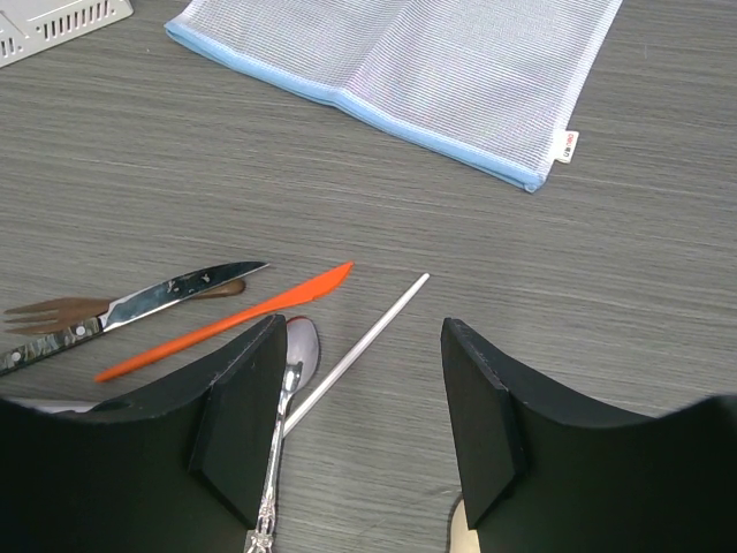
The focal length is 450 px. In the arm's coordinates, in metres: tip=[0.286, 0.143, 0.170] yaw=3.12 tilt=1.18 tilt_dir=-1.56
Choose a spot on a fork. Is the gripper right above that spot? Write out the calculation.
Fork: at (58, 313)
Going straight down, the gripper lands at: (380, 373)
Offset right in the image ≈ -0.223 m
Offset up in the image ≈ 0.038 m
Image right, in the arm's axes = (cos(yaw), sin(yaw)) = (cos(3.12), sin(3.12)) = (-1.000, 0.022)
Image up, in the arm's axes = (-sin(yaw), cos(yaw)) = (-0.022, -1.000)
Move = offset right · image right + offset up · image up = -0.223 · (-1.000, 0.022) + 0.038 · (-0.022, -1.000) = (0.222, -0.043) m
Goal = tip + move = (0.286, 0.143) + (0.222, -0.043) = (0.508, 0.100) m
Distance to move = √(0.222² + (-0.043)²) = 0.226 m
Lined up (within 0.02 m)? 0.226 ≥ 0.02, so no
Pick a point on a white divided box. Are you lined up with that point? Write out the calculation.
White divided box: at (35, 25)
Going straight down, the gripper lands at: (380, 373)
Offset right in the image ≈ -0.272 m
Offset up in the image ≈ 0.264 m
Image right, in the arm's axes = (cos(yaw), sin(yaw)) = (cos(3.12), sin(3.12)) = (-1.000, 0.022)
Image up, in the arm's axes = (-sin(yaw), cos(yaw)) = (-0.022, -1.000)
Move = offset right · image right + offset up · image up = -0.272 · (-1.000, 0.022) + 0.264 · (-0.022, -1.000) = (0.266, -0.270) m
Goal = tip + move = (0.286, 0.143) + (0.266, -0.270) = (0.552, -0.127) m
Distance to move = √(0.266² + (-0.270)²) = 0.379 m
Lined up (within 0.02 m)? 0.379 ≥ 0.02, so no
